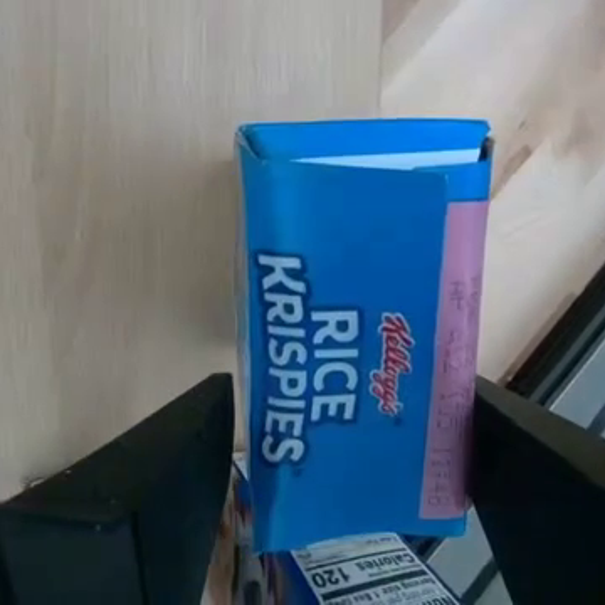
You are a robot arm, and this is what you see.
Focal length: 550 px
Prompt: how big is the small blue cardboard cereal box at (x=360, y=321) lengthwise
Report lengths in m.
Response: 0.067 meters

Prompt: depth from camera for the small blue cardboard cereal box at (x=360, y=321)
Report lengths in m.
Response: 0.083 meters

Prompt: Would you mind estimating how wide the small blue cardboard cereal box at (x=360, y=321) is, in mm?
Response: 37 millimeters

